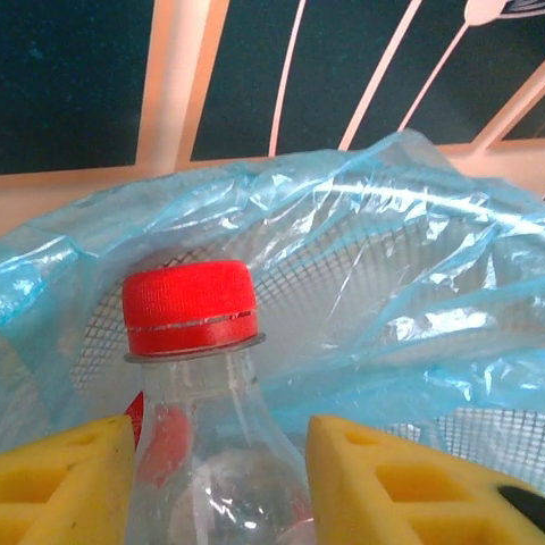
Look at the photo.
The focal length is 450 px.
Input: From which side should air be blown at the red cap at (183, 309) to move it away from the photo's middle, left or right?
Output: right
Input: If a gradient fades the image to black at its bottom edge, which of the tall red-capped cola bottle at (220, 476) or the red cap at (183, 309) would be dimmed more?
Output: the tall red-capped cola bottle
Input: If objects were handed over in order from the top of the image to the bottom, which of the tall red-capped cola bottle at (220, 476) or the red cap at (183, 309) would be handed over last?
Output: the tall red-capped cola bottle
